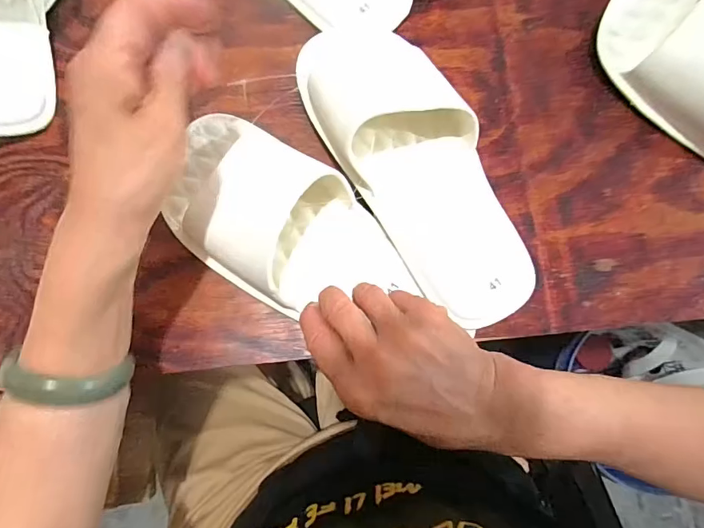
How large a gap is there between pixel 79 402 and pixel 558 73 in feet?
1.362

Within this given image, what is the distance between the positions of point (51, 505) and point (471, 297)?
0.282 m

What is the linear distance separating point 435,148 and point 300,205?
0.361ft

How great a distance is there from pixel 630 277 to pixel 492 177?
126 millimetres

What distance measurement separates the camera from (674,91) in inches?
13.46

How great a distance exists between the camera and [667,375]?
753 millimetres

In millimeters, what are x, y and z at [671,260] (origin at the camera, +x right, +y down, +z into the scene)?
(240, -3, 344)

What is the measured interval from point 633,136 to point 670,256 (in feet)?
0.321

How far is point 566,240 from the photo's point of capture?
1.130ft

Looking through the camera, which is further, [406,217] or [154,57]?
[406,217]

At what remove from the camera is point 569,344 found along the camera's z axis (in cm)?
73.3

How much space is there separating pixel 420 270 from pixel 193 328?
0.560 feet

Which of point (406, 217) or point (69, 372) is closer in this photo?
point (69, 372)

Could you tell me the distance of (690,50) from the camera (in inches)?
12.93

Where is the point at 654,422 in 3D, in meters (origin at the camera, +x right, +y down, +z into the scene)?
(0.166, 0.088, 0.251)

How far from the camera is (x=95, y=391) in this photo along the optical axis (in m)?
0.254

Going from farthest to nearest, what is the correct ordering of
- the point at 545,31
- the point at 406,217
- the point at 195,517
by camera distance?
the point at 195,517
the point at 545,31
the point at 406,217

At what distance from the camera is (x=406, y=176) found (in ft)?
1.087

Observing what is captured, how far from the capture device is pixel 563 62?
1.216 ft

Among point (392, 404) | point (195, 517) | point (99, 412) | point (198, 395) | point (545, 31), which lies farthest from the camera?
point (198, 395)

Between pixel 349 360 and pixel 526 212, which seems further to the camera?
pixel 526 212

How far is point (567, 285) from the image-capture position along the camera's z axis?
1.108ft

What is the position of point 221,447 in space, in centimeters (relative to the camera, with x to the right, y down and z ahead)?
(-13.7, 19.3, 46.5)
